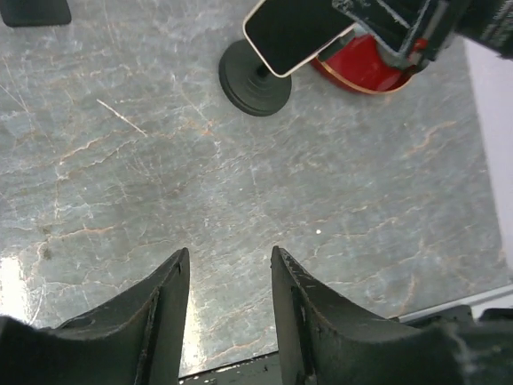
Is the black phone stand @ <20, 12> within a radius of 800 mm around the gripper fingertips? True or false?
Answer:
True
